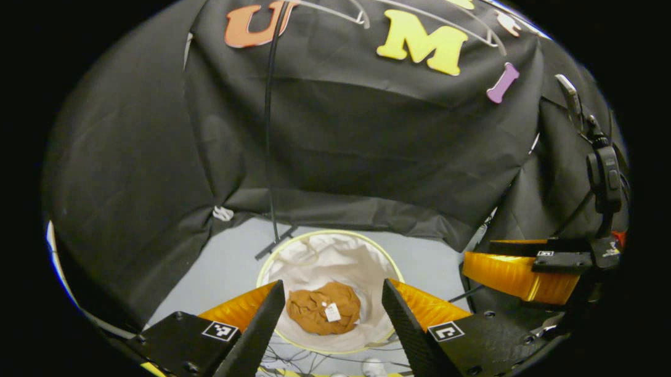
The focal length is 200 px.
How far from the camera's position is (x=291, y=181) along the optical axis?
36.88 inches

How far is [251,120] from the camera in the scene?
28.92 inches

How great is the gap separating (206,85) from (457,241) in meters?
1.618

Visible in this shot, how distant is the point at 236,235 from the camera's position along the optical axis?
40.47 inches

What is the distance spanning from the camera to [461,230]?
0.996 meters

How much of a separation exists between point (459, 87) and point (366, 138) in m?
0.476

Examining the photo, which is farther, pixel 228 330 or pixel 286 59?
pixel 286 59

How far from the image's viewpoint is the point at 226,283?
2.593ft

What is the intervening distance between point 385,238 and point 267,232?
0.685 meters

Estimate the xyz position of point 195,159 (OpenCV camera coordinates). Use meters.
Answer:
(-0.683, -0.173, 0.777)

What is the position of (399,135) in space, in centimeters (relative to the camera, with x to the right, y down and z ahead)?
(25.8, -24.5, 74.5)

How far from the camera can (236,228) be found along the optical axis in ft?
3.487

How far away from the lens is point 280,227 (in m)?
1.085

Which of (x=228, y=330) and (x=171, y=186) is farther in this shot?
(x=171, y=186)

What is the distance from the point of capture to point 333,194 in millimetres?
991

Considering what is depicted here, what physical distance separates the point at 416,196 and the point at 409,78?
0.654 metres

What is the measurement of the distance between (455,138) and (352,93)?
19.35 inches

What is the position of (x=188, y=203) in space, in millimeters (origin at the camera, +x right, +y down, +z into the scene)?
(-773, 76, 823)

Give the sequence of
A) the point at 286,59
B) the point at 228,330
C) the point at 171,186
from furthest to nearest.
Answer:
the point at 171,186 → the point at 286,59 → the point at 228,330

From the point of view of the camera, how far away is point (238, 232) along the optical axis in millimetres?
1044

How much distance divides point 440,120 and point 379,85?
11.77 inches

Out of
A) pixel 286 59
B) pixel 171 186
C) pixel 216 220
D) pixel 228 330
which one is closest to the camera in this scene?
pixel 228 330

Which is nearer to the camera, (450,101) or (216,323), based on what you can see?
(216,323)
